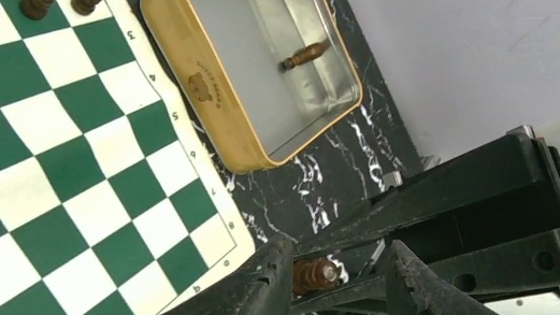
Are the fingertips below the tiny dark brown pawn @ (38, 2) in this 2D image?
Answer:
yep
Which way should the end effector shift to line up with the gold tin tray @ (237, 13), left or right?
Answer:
left
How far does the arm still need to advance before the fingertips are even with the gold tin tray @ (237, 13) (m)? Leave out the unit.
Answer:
0.361
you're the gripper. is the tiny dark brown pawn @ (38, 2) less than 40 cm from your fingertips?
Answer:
yep
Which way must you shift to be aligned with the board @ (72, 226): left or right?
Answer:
left
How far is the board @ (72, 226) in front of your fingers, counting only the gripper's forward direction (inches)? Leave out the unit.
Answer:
4.2
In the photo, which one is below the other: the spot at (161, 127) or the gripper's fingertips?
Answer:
the gripper's fingertips
